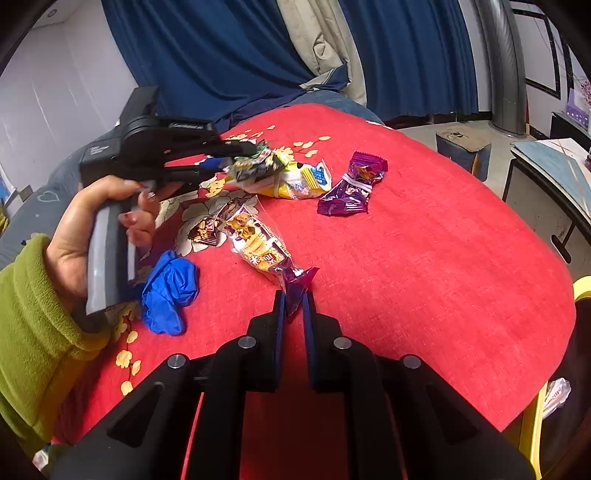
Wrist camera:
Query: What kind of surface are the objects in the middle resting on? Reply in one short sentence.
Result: They are resting on a red surface with a floral pattern.
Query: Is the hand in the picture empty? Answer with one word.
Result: No
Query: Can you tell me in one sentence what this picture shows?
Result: A hand in a green sleeve holds a black and grey gripping device near some shiny wrappers and a crumpled blue item on a red floral surface, with black gripper fingers in the foreground.
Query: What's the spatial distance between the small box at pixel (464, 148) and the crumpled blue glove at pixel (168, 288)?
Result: 1233 mm
